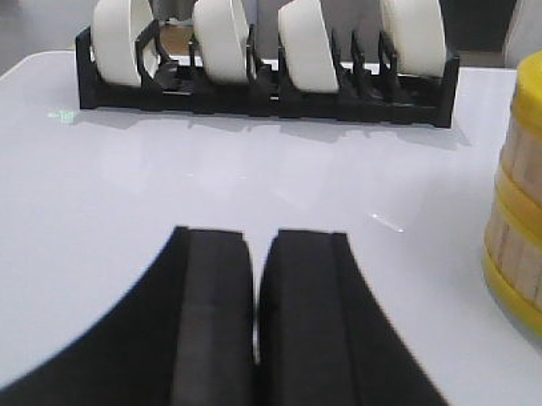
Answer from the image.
- Quick one: depth of pixel (312, 96)? Give it in millimetres. No need to be exact. Return JSON.
- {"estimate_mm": 707}
- Pixel (260, 377) or pixel (469, 285): which one is nearer the camera? Return JSON.
- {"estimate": "pixel (260, 377)"}
- the depth at pixel (518, 245)? Give it in millimetres. No need to be exact. Return JSON.
- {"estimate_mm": 413}
- Which is closer to where the photo was taken from, pixel (521, 161) or pixel (306, 361)? Return JSON.
- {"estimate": "pixel (306, 361)"}
- What's the range from the camera to pixel (208, 366)? Give it in millimetres. No need to be exact. Return JSON.
- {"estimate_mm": 83}
